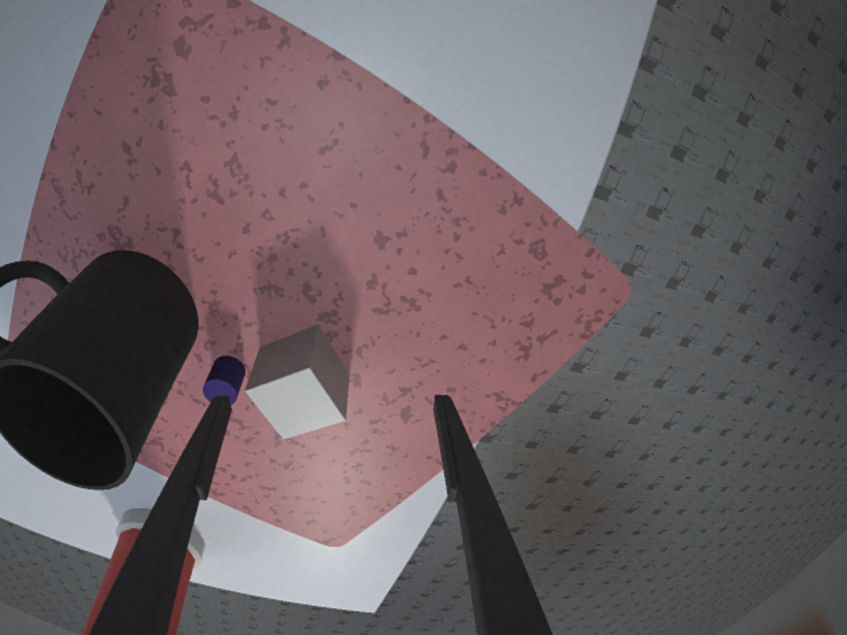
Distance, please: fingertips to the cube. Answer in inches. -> The cube is 4.1 inches away.
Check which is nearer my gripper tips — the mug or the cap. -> It's the mug that's closer.
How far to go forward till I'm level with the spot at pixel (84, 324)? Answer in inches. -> Looks like 2.0 inches.
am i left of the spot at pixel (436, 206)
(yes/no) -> Yes
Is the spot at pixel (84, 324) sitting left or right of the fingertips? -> Left for the spot at pixel (84, 324).
